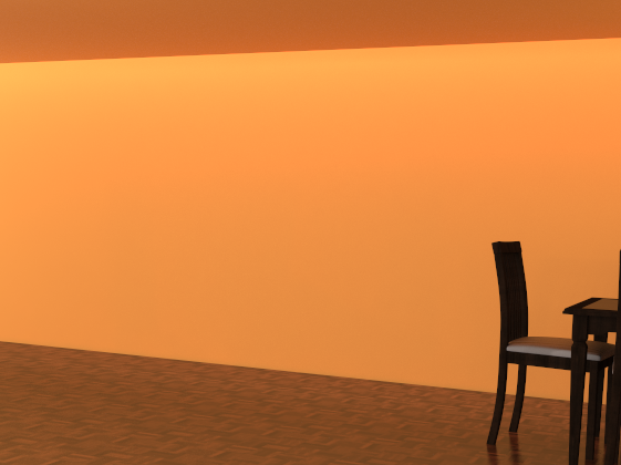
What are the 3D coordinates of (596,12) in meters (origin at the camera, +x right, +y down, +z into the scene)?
(1.13, -0.87, 3.93)

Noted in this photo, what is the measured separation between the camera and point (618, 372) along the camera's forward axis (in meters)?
3.26

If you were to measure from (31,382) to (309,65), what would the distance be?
2.26 metres

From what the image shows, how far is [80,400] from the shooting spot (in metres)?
4.45

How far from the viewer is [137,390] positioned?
15.6 feet

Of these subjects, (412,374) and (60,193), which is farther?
(60,193)

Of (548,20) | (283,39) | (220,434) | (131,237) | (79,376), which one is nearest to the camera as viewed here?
(220,434)

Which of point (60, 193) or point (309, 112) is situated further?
point (60, 193)

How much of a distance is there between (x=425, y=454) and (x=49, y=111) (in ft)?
12.0

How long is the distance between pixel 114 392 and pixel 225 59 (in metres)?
2.09

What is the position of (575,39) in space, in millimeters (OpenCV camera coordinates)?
(1193, -869, 4482)

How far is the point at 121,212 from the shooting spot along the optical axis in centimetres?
598

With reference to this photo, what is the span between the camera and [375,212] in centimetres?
532

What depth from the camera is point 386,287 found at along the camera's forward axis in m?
5.29

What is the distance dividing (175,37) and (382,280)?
167cm

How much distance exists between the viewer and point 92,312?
606cm

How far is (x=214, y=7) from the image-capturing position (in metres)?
4.07

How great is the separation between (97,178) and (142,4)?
7.08 feet

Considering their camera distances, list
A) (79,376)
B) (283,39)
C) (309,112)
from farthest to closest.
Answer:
(309,112), (79,376), (283,39)

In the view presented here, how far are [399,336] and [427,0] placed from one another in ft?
6.72

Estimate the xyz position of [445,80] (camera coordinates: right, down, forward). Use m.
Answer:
(0.70, -0.79, 5.17)

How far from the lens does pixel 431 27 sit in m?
4.32

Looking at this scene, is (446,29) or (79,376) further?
(79,376)
